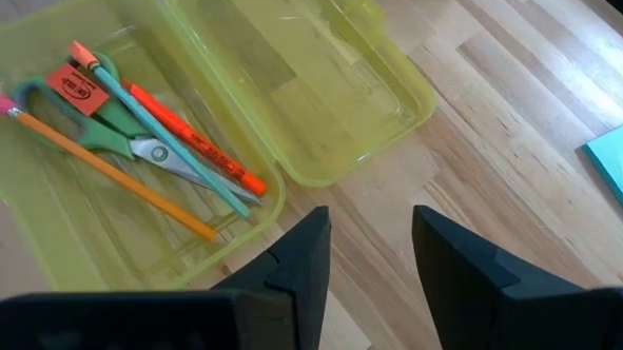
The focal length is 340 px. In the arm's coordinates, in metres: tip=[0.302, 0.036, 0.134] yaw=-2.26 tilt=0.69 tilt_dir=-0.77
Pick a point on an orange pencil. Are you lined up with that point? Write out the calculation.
Orange pencil: pixel (116, 176)
Going straight down, the gripper lands at: (343, 251)
Offset right in the picture: about -0.160 m
Offset up in the picture: about 0.048 m
Picture right, in the arm's axes = (cos(yaw), sin(yaw)) = (cos(-2.26), sin(-2.26)) = (-0.636, -0.772)
Picture up, in the arm's axes = (-sin(yaw), cos(yaw)) = (0.772, -0.636)
Move = offset right * picture right + offset up * picture up = -0.160 * (-0.636, -0.772) + 0.048 * (0.772, -0.636) = (0.139, 0.093) m
New position = tip + move = (0.302, 0.036) + (0.139, 0.093) = (0.441, 0.129) m
Distance to move = sqrt(0.139^2 + 0.093^2) = 0.167 m
Lined up (within 0.02 m)? 0.167 >= 0.02, so no
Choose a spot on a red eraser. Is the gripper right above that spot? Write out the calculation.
Red eraser: pixel (76, 86)
Going straight down, the gripper lands at: (343, 251)
Offset right in the picture: about -0.197 m
Offset up in the picture: about 0.111 m
Picture right, in the arm's axes = (cos(yaw), sin(yaw)) = (cos(-2.26), sin(-2.26)) = (-0.636, -0.772)
Picture up, in the arm's axes = (-sin(yaw), cos(yaw)) = (0.772, -0.636)
Move = offset right * picture right + offset up * picture up = -0.197 * (-0.636, -0.772) + 0.111 * (0.772, -0.636) = (0.211, 0.081) m
New position = tip + move = (0.302, 0.036) + (0.211, 0.081) = (0.513, 0.117) m
Distance to move = sqrt(0.211^2 + 0.081^2) = 0.226 m
Lined up (within 0.02 m)? 0.226 >= 0.02, so no
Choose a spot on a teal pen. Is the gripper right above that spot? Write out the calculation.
Teal pen: pixel (174, 143)
Going straight down, the gripper lands at: (343, 251)
Offset right in the picture: about -0.122 m
Offset up in the picture: about 0.071 m
Picture right, in the arm's axes = (cos(yaw), sin(yaw)) = (cos(-2.26), sin(-2.26)) = (-0.636, -0.772)
Picture up, in the arm's axes = (-sin(yaw), cos(yaw)) = (0.772, -0.636)
Move = offset right * picture right + offset up * picture up = -0.122 * (-0.636, -0.772) + 0.071 * (0.772, -0.636) = (0.132, 0.049) m
New position = tip + move = (0.302, 0.036) + (0.132, 0.049) = (0.434, 0.085) m
Distance to move = sqrt(0.132^2 + 0.049^2) = 0.141 m
Lined up (within 0.02 m)? 0.141 >= 0.02, so no
